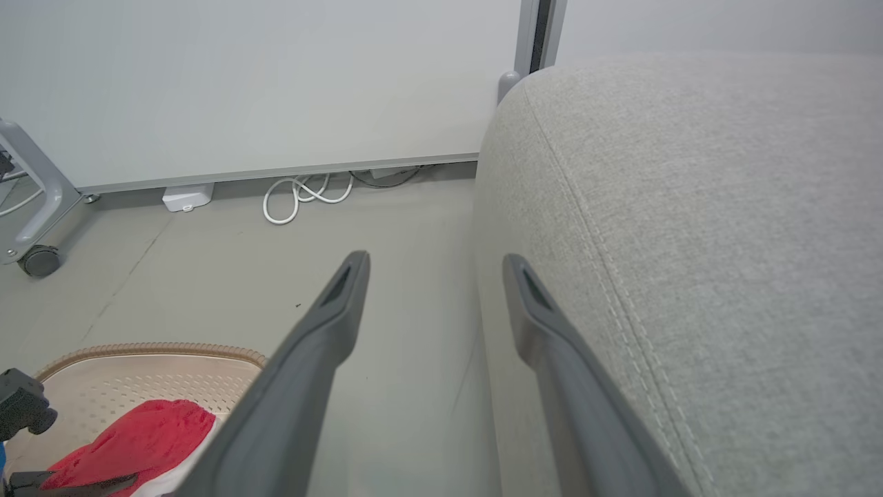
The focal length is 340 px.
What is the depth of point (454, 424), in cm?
43.2
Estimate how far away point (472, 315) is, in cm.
54.3
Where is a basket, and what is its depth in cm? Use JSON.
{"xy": [152, 348], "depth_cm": 34.1}
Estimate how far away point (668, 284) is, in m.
0.147
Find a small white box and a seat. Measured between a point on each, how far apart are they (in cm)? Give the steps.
Small white box: pixel (186, 198), depth: about 74.7 cm
Seat: pixel (689, 242), depth: about 15.5 cm
Difference across the image: about 69.5 cm
Depth difference = 74.7 - 15.5 = 59.2 cm
Straight-line distance = sqrt(difference across the image^2 + depth difference^2) = sqrt(69.5^2 + 59.2^2) = 91.3 cm
